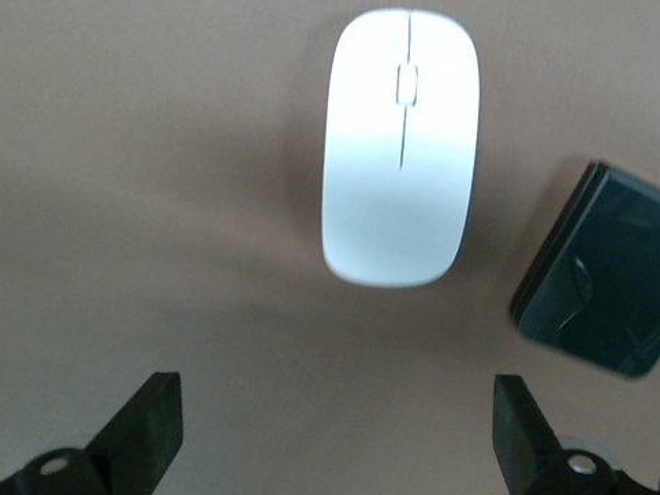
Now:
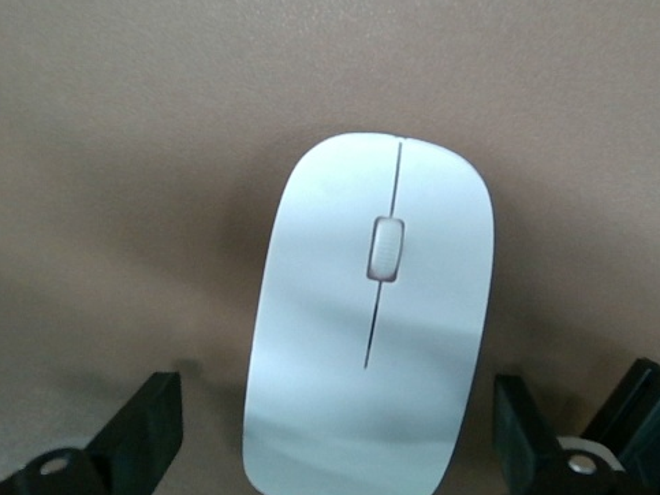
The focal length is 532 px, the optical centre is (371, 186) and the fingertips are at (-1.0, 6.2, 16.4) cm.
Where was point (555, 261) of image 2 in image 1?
[525, 93]
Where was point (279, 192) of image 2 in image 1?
[330, 61]
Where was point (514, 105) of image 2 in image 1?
out of view
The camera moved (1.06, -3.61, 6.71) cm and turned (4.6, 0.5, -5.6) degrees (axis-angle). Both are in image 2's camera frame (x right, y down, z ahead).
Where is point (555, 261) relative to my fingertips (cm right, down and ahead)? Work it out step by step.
Same point in image 1: (525, 93)
Lens distortion: small
With the camera's turn undone = (525, 93) rotated by (-4.6, -0.5, 5.6) degrees = (525, 152)
Shift in y = 152 - 261 = -109 px
Pixels from centre = 152 - 186 = -34 px
Depth = (focal length · move down - pixels from centre · move ahead) / shift = (532 · (-3.61) - (-34) · 6.71) / (-109) = (-1920.52 - (-228.14)) / (-109) = -1692.38 / (-109) = 15.5 cm
Right of the camera = (x - centre x) · depth / focal length = (555 - 371) · 15.5 / 532 = 5.4 cm
Down from the camera = (y - centre y) · depth / focal length = (261 - 186) · 15.5 / 532 = 2.2 cm
Offset = (right, down, depth) - fingertips = (5.4, 2.2, 15.5) - (-1.0, 6.2, 16.4) = (6.4, -4.0, -0.9) cm
Between the fingers? no
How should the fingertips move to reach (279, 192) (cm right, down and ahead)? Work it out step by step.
Same point in image 1: (330, 61)
Lens distortion: small
With the camera's turn undone = (330, 61) rotated by (-4.6, -0.5, 5.6) degrees = (336, 102)
Shift in y = 102 - 192 = -90 px
Pixels from centre = 102 - 186 = -84 px
Depth = (focal length · move down - pixels from centre · move ahead) / shift = (532 · (-3.61) - (-84) · 6.71) / (-90) = (-1920.52 - (-563.64)) / (-90) = -1356.88 / (-90) = 15.1 cm
Right of the camera = (x - centre x) · depth / focal length = (279 - 371) · 15.1 / 532 = -2.6 cm
Down from the camera = (y - centre y) · depth / focal length = (192 - 186) · 15.1 / 532 = 0.2 cm
Offset = (right, down, depth) - fingertips = (-2.6, 0.2, 15.1) - (-1.0, 6.2, 16.4) = (-1.6, -6.0, -1.3) cm
Between the fingers? no
